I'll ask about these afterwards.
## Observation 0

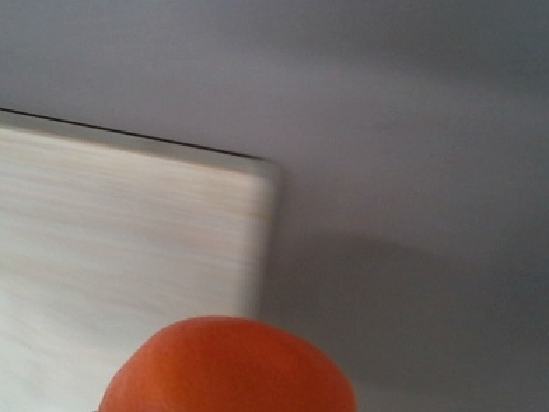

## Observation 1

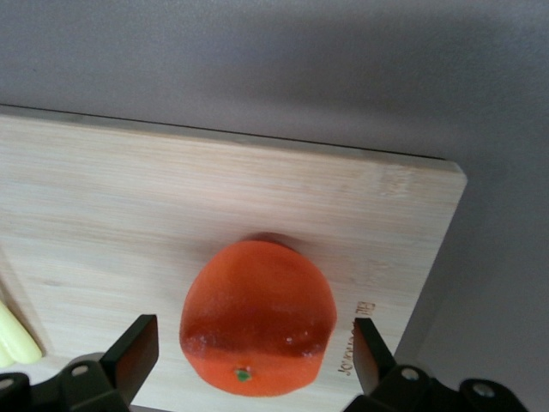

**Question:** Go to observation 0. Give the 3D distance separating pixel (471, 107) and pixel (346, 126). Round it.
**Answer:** 4cm

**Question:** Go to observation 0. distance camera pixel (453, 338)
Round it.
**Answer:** 23cm

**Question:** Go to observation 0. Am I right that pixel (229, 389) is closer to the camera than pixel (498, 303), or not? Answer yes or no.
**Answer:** yes

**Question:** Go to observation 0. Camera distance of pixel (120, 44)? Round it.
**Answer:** 19cm

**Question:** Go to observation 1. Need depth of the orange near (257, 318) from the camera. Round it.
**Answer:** 13cm

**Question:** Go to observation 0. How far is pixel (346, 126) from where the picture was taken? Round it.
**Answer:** 20cm

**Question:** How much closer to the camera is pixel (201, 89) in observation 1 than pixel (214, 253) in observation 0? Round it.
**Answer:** 6cm

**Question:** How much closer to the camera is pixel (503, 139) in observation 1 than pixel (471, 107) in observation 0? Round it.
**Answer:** 4cm

